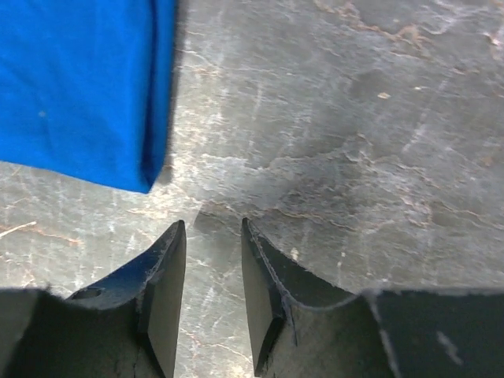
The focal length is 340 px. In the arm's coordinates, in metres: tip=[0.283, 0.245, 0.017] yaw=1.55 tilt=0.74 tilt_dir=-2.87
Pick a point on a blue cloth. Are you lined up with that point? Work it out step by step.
Blue cloth: pixel (27, 80)
Spot straight below the gripper: (218, 222)
Offset right in the image ≈ -0.092 m
Offset up in the image ≈ 0.066 m
Image right, in the arm's axes = (cos(yaw), sin(yaw)) = (cos(1.55), sin(1.55)) = (0.021, 1.000)
Image up, in the arm's axes = (-sin(yaw), cos(yaw)) = (-1.000, 0.021)
Move = offset right × image right + offset up × image up = -0.092 × (0.021, 1.000) + 0.066 × (-1.000, 0.021) = (-0.068, -0.091) m
New position = tip + move = (0.283, 0.245) + (-0.068, -0.091) = (0.215, 0.154) m
Distance to move = √((-0.068)² + (-0.091)²) = 0.114 m
Lined up (within 0.02 m)? 0.114 ≥ 0.02, so no
